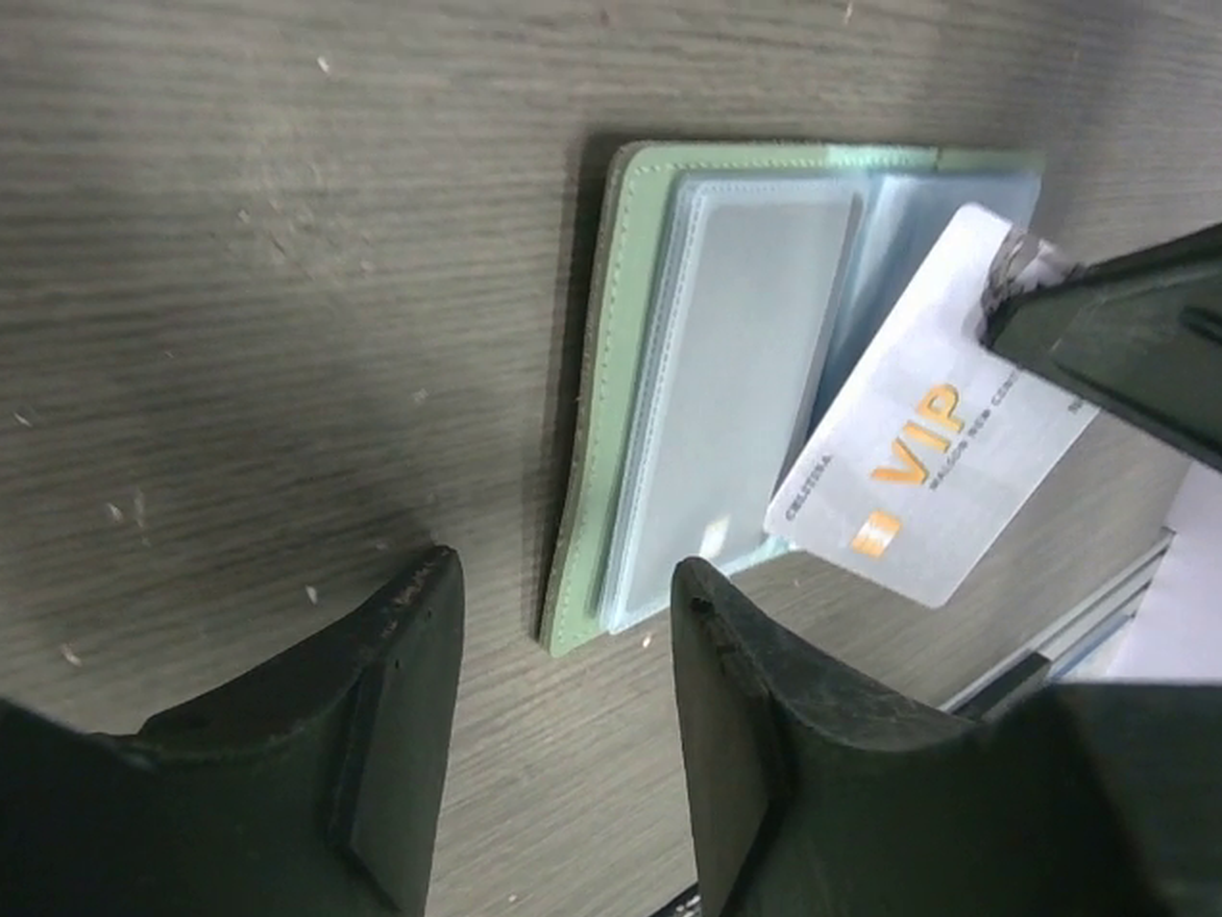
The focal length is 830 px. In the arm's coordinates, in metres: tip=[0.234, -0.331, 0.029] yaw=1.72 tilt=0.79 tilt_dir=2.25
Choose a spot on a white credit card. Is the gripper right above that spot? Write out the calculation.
White credit card: pixel (946, 431)
Spot straight below the gripper: (515, 533)
Offset right in the picture ≈ 0.099 m
Offset up in the picture ≈ 0.002 m
Picture right, in the arm's axes = (cos(yaw), sin(yaw)) = (cos(1.72), sin(1.72)) = (-0.149, 0.989)
Picture up, in the arm's axes = (-sin(yaw), cos(yaw)) = (-0.989, -0.149)
Move = offset right × picture right + offset up × picture up = 0.099 × (-0.149, 0.989) + 0.002 × (-0.989, -0.149) = (-0.017, 0.098) m
Target = tip + move = (0.234, -0.331) + (-0.017, 0.098) = (0.217, -0.233) m
Length of the move = √((-0.017)² + 0.098²) = 0.099 m
Lined up (within 0.02 m)? 0.099 ≥ 0.02, so no
